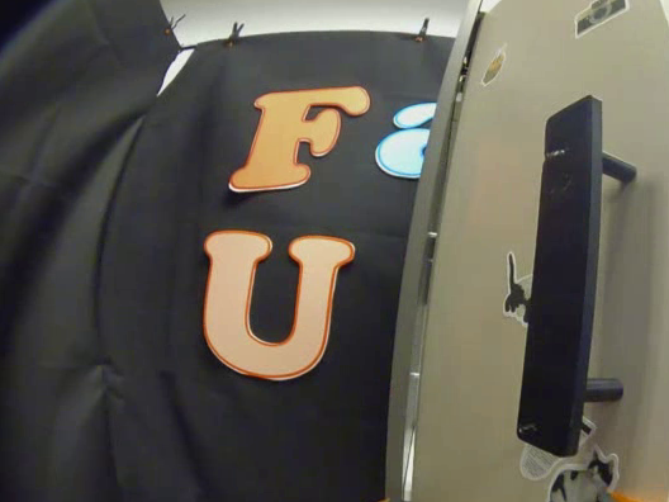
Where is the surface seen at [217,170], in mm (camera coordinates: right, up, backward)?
(-275, 204, -873)

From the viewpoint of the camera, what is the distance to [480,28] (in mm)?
420

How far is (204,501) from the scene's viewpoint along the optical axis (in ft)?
2.51

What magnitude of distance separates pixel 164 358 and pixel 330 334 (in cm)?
38.4

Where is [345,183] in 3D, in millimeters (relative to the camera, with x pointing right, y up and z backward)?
(15, 156, -830)

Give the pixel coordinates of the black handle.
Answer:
[563,276]

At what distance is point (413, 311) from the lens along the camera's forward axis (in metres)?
0.34

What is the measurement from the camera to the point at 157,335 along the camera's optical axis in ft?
2.64

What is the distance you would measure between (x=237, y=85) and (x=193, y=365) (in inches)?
29.10

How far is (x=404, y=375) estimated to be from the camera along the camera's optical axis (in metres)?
0.33

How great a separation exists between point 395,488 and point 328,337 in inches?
17.97

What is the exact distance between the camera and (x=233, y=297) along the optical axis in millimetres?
791

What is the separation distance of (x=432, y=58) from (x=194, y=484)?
1284 mm

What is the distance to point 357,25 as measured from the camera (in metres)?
1.04

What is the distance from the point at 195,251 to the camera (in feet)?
2.72
